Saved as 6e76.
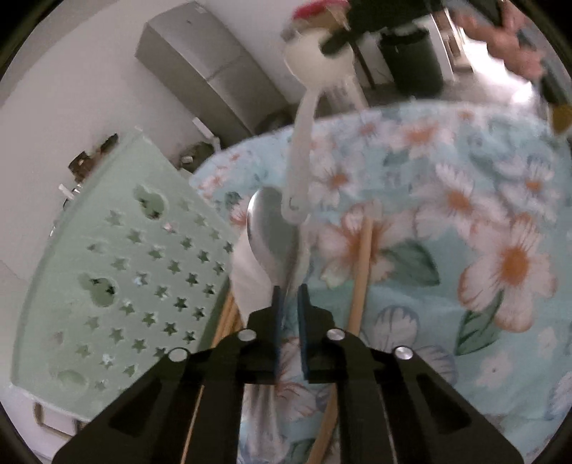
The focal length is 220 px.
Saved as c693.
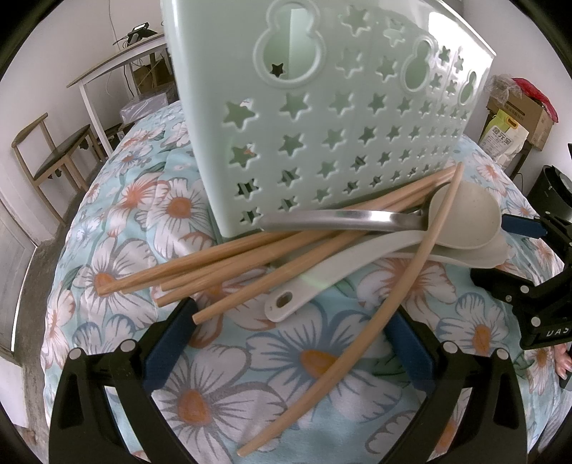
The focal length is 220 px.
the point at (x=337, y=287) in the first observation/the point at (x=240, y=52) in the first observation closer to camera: The point at (x=337, y=287) in the first observation.
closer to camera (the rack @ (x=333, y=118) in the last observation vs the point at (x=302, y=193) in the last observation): The rack @ (x=333, y=118) in the last observation.
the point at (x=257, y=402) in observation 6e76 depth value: 91 mm.
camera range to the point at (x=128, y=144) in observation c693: 242 mm.
